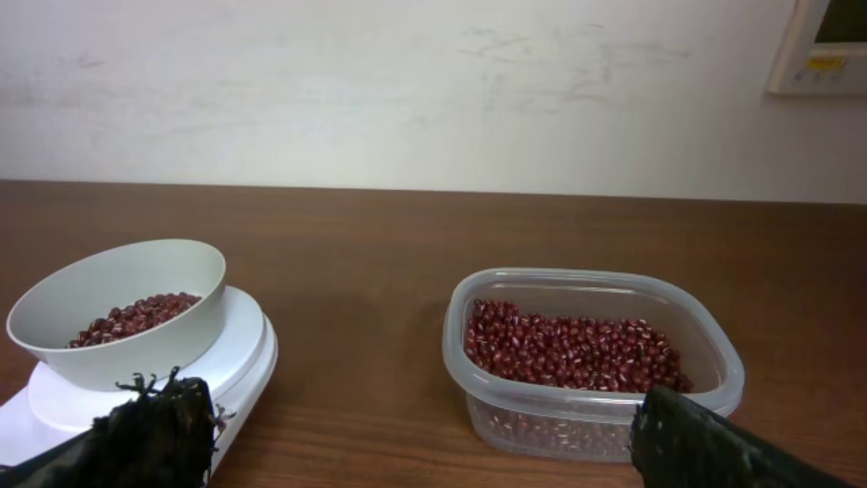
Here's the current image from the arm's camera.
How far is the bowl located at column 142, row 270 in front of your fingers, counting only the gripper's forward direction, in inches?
8.6

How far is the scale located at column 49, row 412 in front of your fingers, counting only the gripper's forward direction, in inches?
4.7

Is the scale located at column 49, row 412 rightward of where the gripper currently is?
No.

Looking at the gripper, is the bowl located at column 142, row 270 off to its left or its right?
left

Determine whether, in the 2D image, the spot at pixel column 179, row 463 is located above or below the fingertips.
Below.

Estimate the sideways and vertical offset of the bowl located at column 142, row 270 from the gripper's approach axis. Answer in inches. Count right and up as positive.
-8.6, -3.3

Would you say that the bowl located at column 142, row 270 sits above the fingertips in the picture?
Yes.

